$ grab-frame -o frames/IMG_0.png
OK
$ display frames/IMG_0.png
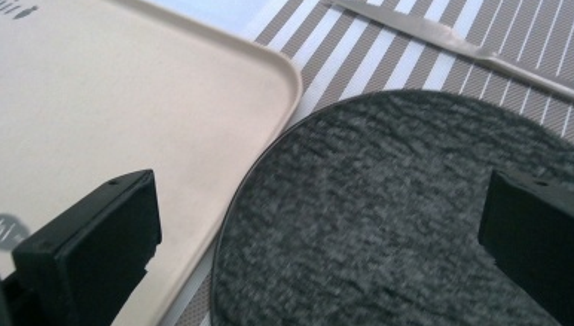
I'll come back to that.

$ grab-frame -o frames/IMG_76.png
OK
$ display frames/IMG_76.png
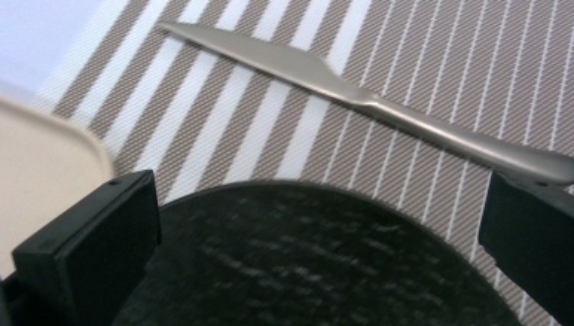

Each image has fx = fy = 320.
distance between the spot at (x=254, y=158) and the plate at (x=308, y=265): 5.9 centimeters
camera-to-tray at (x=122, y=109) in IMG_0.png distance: 22.3 centimeters
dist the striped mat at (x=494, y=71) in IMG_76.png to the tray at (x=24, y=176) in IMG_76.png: 25.4 centimeters
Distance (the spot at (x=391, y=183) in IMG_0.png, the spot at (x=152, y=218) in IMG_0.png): 12.8 centimeters
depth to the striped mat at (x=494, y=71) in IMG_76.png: 17.8 centimeters
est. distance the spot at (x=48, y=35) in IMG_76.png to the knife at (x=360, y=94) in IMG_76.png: 18.1 centimeters
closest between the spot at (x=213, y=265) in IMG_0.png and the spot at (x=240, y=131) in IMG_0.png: the spot at (x=213, y=265) in IMG_0.png
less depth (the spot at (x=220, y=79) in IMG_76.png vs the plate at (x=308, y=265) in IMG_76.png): the plate at (x=308, y=265) in IMG_76.png
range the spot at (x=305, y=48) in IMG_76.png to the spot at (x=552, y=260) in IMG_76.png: 14.9 centimeters
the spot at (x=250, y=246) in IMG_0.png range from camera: 16.1 centimeters
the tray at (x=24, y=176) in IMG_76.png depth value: 16.1 centimeters
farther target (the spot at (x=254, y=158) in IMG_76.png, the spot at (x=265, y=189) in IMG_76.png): the spot at (x=254, y=158) in IMG_76.png
